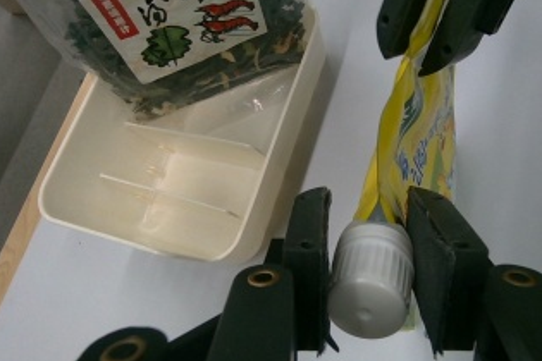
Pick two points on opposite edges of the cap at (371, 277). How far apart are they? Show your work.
Physical size ≈ 2.7 cm
Endpoints: (371, 222), (371, 337)
Apparent size = 337 - 222 = 115 px
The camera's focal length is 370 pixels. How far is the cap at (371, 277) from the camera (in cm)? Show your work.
Distance = focal length * physical size / apparent size = 370 * 2.7 / 115 = 8.7 cm
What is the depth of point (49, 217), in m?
0.250
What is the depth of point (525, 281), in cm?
7.1
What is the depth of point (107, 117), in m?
0.293
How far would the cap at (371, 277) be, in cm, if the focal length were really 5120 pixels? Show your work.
Distance = focal length * physical size / apparent size = 5120 * 2.7 / 115 = 120.2 cm
